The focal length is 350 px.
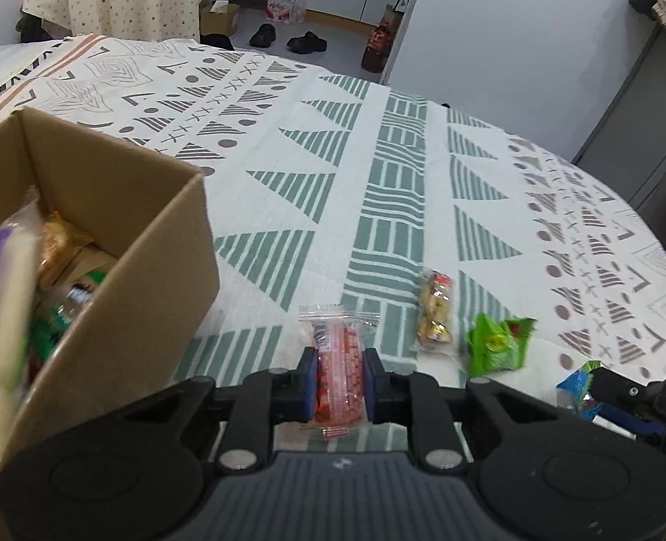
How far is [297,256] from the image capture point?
0.763 feet

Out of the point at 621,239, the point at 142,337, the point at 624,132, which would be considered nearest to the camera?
the point at 142,337

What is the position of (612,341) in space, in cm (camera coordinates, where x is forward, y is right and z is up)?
(24.4, 25.9, -6.6)

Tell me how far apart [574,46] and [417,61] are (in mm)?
648

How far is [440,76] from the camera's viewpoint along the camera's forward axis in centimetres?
117.7

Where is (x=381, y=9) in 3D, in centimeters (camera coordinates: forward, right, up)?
(188.9, 31.8, 177.7)

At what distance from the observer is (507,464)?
2.08 inches

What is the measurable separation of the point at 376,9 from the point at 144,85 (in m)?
2.246

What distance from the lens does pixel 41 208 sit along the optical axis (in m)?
0.155

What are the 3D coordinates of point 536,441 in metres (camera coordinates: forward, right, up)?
(0.058, 0.042, -0.036)

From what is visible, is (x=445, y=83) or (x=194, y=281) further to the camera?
(x=445, y=83)

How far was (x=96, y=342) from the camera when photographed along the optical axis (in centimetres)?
8.7

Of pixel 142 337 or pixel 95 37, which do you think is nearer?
pixel 142 337

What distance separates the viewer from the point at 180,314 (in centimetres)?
13.6

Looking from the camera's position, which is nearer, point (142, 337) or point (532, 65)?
point (142, 337)

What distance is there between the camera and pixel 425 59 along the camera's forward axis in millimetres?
1140

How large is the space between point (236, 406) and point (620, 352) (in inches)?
13.14

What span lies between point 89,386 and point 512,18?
56.95 inches

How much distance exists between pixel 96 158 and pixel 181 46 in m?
0.433

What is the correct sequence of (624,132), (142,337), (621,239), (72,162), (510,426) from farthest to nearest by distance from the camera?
(624,132) > (621,239) > (72,162) > (142,337) > (510,426)

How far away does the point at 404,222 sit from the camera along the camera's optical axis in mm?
278

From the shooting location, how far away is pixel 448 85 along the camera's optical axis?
1202mm

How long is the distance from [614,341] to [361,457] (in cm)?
31.9
